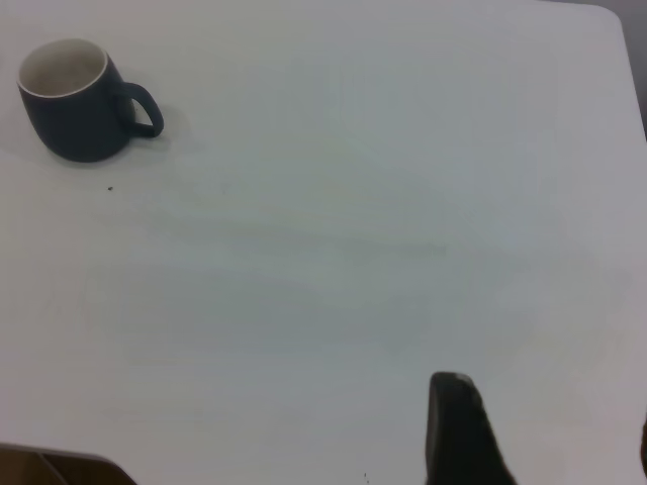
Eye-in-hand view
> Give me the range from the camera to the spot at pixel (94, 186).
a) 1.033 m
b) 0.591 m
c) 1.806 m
b
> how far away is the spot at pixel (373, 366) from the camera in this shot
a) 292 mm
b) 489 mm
b
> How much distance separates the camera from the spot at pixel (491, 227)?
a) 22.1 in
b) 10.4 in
a
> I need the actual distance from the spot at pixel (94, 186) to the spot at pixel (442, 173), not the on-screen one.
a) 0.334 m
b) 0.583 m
a
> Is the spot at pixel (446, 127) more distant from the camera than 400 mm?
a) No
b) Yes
b
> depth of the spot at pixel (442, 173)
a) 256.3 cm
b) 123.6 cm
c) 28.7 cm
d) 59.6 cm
d
